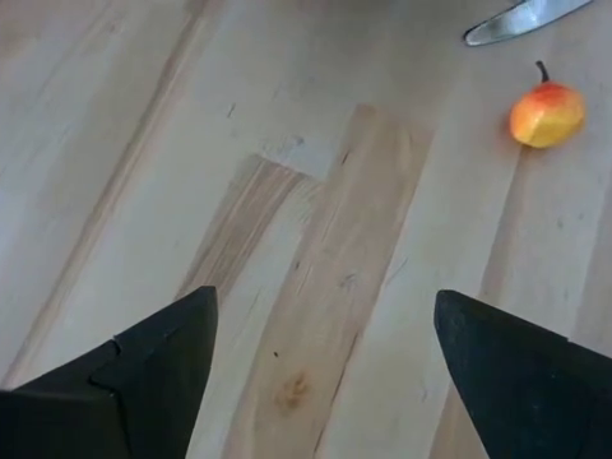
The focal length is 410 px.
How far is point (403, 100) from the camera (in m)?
0.216
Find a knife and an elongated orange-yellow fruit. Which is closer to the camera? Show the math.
Knife: at (506, 24), depth ≈ 22.6 cm
Elongated orange-yellow fruit: at (548, 110), depth ≈ 18.7 cm
Compare the depths: 18.7 < 22.6
Closer to the camera: elongated orange-yellow fruit
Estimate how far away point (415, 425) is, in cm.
18.0
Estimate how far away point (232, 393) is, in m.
0.183
